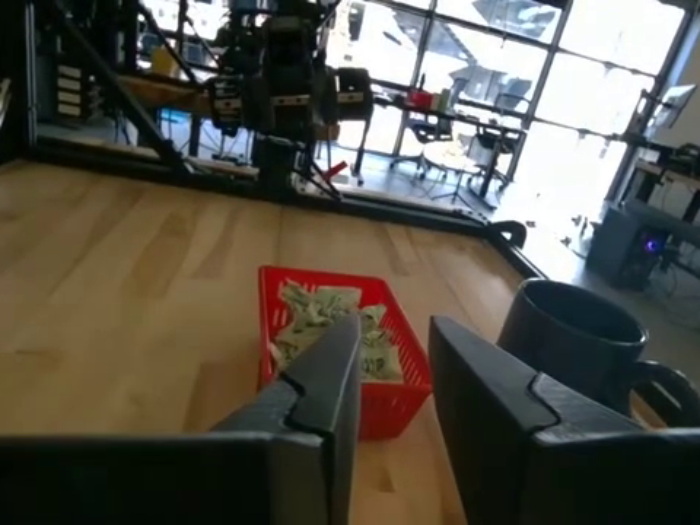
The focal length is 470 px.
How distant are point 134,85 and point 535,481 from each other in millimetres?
1762

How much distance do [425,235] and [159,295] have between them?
0.443 meters

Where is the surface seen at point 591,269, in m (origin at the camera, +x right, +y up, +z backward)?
(1.784, -0.048, -3.448)

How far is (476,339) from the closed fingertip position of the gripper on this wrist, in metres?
0.021

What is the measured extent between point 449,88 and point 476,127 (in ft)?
1.485

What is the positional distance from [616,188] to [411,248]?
4.561m

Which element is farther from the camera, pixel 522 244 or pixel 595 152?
pixel 595 152

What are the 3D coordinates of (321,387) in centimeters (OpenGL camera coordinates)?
(-0.4, -1.8, -7.0)

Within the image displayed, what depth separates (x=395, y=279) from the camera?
572 millimetres

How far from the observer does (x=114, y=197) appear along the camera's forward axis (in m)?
0.615

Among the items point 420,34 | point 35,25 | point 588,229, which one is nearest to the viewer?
point 35,25

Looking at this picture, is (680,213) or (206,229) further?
(680,213)

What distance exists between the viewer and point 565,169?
4727mm

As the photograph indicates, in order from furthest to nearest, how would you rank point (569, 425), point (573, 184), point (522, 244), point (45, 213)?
1. point (573, 184)
2. point (522, 244)
3. point (45, 213)
4. point (569, 425)

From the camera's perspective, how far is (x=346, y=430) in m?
0.072

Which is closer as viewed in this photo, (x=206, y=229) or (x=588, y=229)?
(x=206, y=229)

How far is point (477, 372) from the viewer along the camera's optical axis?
0.254 feet

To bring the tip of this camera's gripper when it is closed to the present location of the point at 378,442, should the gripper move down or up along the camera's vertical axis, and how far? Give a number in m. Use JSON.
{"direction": "down", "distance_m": 0.104}

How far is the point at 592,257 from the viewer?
3.459 metres

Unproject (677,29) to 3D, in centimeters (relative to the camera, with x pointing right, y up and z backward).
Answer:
(305.6, 216.8, -429.0)

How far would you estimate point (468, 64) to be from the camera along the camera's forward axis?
4.512 meters

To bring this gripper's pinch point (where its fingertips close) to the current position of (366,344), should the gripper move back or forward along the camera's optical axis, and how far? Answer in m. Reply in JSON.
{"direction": "forward", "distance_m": 0.217}

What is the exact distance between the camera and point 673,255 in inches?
127.30

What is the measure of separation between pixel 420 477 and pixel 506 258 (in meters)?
0.492

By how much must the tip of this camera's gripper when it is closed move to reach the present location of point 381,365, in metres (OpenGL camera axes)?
(0.008, -0.049, -0.202)

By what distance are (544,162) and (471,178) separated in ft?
2.503

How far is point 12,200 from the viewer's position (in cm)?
54.3
